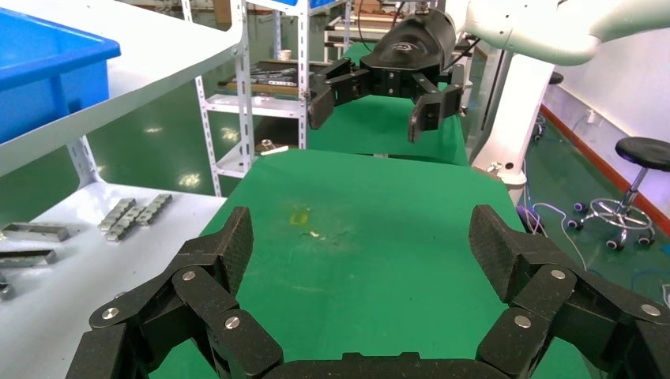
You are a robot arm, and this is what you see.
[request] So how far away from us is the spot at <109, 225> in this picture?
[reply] It's about 0.69 m away.
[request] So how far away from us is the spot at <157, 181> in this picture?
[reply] It's about 1.96 m away.
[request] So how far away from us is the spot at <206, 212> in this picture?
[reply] It's about 0.78 m away.
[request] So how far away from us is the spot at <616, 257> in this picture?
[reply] It's about 1.70 m away.
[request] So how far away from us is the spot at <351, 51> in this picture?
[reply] It's about 1.73 m away.
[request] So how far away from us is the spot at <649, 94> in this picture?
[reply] It's about 2.07 m away.
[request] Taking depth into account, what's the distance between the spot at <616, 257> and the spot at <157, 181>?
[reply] About 2.47 m apart.
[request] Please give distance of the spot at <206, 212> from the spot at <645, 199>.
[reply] Estimated: 2.46 m.
